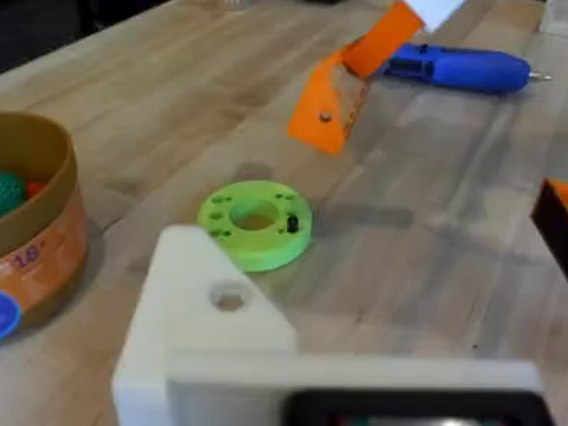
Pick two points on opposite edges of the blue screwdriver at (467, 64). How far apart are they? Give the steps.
Actual size ≈ 4.5 cm
Endpoints: (464, 89), (470, 49)
Apparent size = √((470 - 464)² + (89 - 49)²) = 40 px
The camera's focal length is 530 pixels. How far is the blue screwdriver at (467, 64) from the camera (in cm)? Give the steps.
Distance = focal length × actual size / apparent size = 530 × 4.5 / 40 = 59.6 cm
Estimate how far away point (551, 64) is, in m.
0.67
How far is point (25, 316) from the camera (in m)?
0.33
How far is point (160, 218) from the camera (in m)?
0.44
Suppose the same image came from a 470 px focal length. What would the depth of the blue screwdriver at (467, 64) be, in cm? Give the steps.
Distance = focal length × actual size / apparent size = 470 × 4.5 / 40 = 52.9 cm
